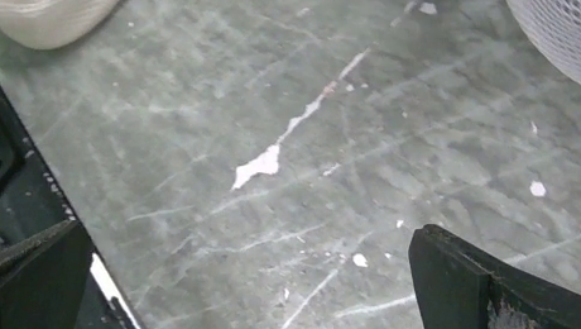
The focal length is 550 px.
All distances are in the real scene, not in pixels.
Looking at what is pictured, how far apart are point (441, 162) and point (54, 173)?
0.273m

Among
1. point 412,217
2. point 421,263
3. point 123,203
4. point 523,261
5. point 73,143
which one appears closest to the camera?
point 421,263

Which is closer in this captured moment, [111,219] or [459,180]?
[459,180]

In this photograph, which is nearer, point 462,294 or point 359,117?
point 462,294

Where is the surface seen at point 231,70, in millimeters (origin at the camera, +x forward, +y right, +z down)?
(347, -38, -60)

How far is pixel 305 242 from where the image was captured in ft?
1.014

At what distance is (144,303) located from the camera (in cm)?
34.4

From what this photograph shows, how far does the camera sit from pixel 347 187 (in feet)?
0.999

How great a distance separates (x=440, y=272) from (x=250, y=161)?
8.51 inches

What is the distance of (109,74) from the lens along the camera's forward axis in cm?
38.8

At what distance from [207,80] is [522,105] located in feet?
0.615

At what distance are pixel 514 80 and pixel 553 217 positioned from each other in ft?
0.230

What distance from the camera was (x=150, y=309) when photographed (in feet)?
1.122

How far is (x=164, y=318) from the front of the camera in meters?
0.337

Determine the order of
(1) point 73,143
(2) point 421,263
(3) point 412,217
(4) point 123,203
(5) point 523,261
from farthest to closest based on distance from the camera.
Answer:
(1) point 73,143
(4) point 123,203
(3) point 412,217
(5) point 523,261
(2) point 421,263

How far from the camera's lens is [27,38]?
1.308ft

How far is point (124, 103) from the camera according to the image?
379 mm

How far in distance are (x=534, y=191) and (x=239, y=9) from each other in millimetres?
207

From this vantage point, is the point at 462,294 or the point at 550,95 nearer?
the point at 462,294

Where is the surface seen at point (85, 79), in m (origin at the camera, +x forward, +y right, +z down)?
(0.398, -0.151, -0.063)

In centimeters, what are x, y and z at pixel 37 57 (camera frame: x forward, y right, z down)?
(42.2, -19.9, -8.4)

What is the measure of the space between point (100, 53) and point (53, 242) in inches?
11.88

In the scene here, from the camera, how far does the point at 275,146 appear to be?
0.326 meters
